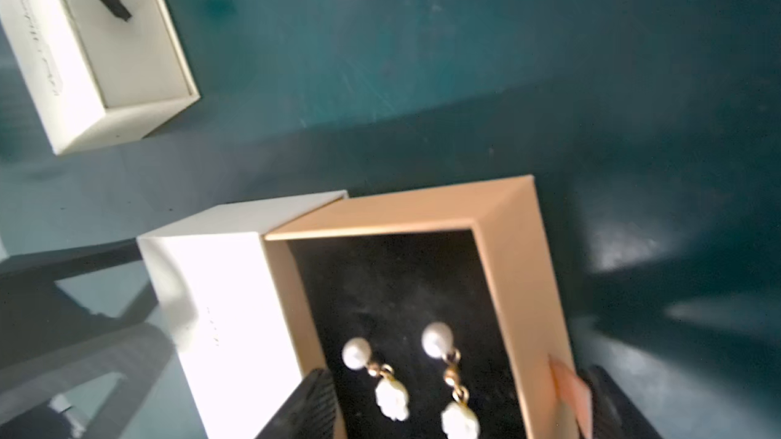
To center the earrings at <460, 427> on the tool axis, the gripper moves 0.5 cm right and 2.4 cm down.
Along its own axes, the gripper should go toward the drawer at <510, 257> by 1.5 cm right and 2.8 cm up.
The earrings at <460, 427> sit 11.4 cm from the camera.
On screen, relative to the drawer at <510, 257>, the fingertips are lower.
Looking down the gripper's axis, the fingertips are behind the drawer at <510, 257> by 1.2 cm.
